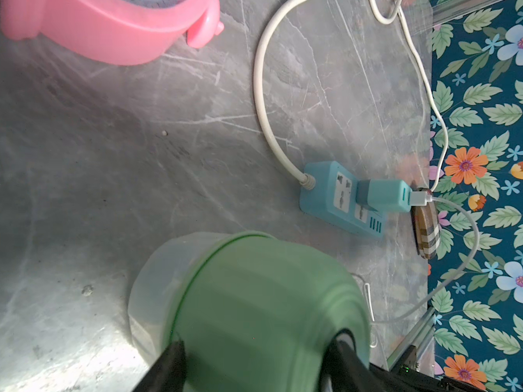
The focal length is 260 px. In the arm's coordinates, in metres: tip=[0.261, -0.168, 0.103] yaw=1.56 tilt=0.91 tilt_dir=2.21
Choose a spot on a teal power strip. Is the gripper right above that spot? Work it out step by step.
Teal power strip: pixel (330, 202)
Spot straight below the gripper: (262, 354)
Gap right in the picture ≈ 0.159 m
Gap up in the picture ≈ 0.059 m
Picture right, in the arm's axes = (cos(yaw), sin(yaw)) = (cos(1.56), sin(1.56)) = (0.011, 1.000)
Picture up, in the arm's axes = (-sin(yaw), cos(yaw)) = (-1.000, 0.011)
Move = gap right × picture right + gap up × picture up = 0.159 × (0.011, 1.000) + 0.059 × (-1.000, 0.011) = (-0.057, 0.160) m
New position = tip + move = (0.261, -0.168) + (-0.057, 0.160) = (0.204, -0.008) m
Length of the move = √((-0.057)² + 0.160²) = 0.170 m
Lined up (within 0.02 m)? 0.170 ≥ 0.02, so no
